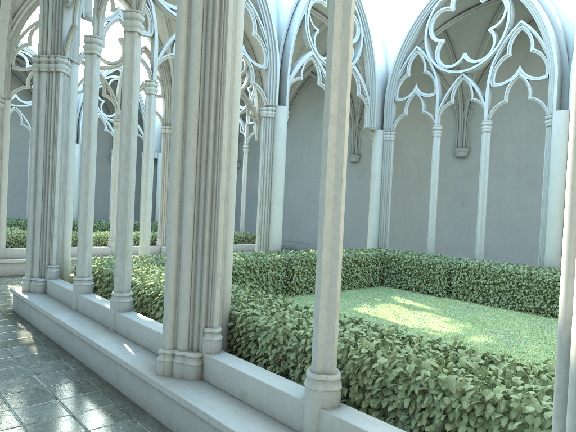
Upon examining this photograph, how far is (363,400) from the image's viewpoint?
139 inches

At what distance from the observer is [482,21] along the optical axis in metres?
14.3

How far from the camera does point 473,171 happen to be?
1604 centimetres

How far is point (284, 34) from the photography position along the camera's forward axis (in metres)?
11.2

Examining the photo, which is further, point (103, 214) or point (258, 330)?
point (103, 214)

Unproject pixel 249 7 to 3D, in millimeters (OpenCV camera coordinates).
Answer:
(-800, -4326, 10354)

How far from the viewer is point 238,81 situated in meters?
4.65

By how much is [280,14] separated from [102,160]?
17.2 meters

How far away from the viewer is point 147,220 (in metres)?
9.10

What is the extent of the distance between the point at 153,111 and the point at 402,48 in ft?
23.6

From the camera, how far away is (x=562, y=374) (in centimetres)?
220

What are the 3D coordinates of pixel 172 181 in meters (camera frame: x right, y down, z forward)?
(-1.01, -0.30, 4.37)

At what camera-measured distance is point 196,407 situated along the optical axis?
148 inches

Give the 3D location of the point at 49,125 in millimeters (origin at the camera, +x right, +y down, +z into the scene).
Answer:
(-3725, -1412, 7800)

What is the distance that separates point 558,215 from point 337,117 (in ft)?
27.5

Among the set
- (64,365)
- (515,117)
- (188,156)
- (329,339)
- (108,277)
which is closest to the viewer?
(329,339)

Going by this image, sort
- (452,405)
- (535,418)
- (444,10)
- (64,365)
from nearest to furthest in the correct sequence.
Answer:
(535,418) < (452,405) < (64,365) < (444,10)

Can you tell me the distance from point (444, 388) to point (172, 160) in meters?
2.83

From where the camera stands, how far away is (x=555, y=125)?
9.97 m

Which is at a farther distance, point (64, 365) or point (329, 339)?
point (64, 365)

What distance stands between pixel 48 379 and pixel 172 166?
2.68 m

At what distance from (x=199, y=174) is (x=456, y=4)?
37.1 ft

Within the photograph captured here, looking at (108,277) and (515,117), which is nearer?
(108,277)
